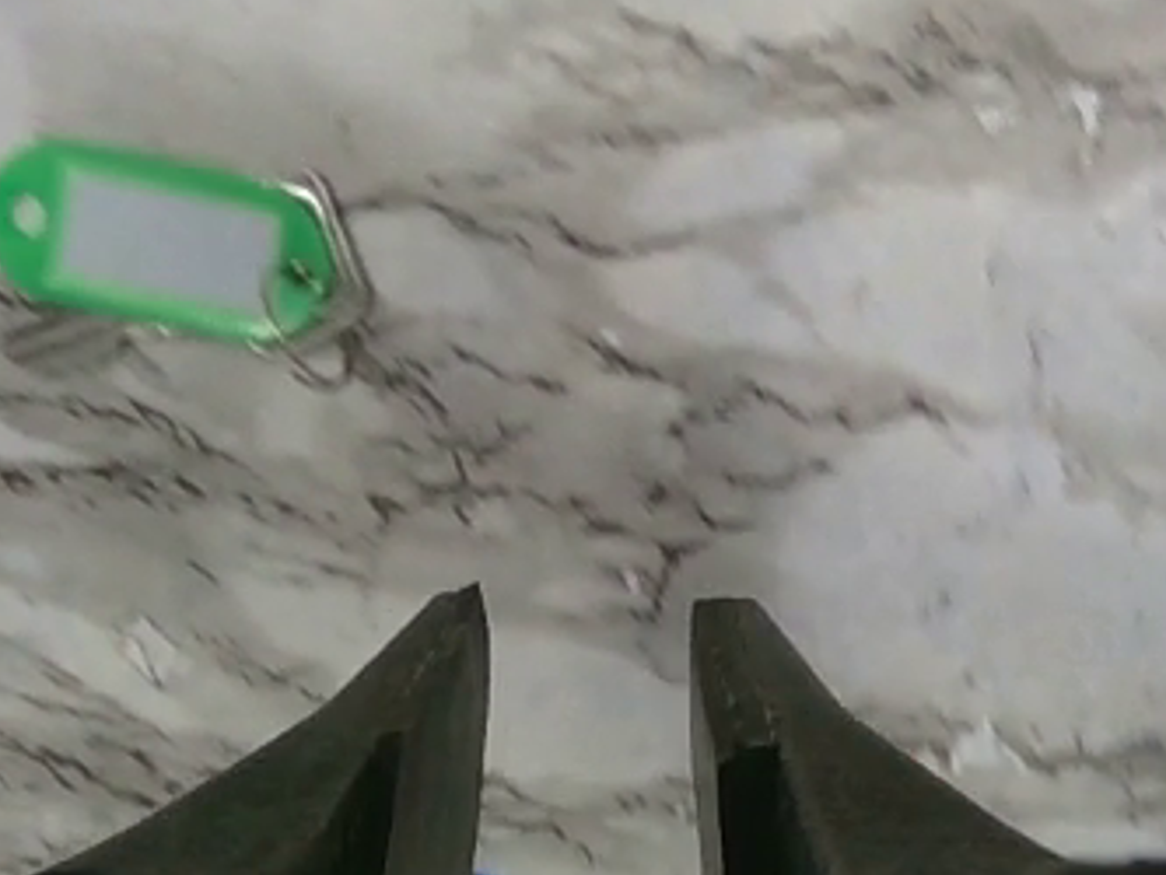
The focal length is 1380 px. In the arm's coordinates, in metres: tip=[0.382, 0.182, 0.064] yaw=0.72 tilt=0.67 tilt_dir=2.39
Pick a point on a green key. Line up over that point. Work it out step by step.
Green key: pixel (155, 250)
Going straight down, the gripper lands at: (621, 508)
Offset right in the picture ≈ -0.063 m
Offset up in the picture ≈ 0.037 m
Picture right, in the arm's axes = (cos(yaw), sin(yaw)) = (cos(0.72), sin(0.72)) = (0.752, 0.659)
Picture up, in the arm's axes = (-sin(yaw), cos(yaw)) = (-0.659, 0.752)
Move = offset right × picture right + offset up × picture up = -0.063 × (0.752, 0.659) + 0.037 × (-0.659, 0.752) = (-0.072, -0.014) m
Target = tip + move = (0.382, 0.182) + (-0.072, -0.014) = (0.310, 0.168) m
Distance to move = √((-0.072)² + (-0.014)²) = 0.073 m
Already lined up (within 0.02 m)? 0.073 ≥ 0.02, so no
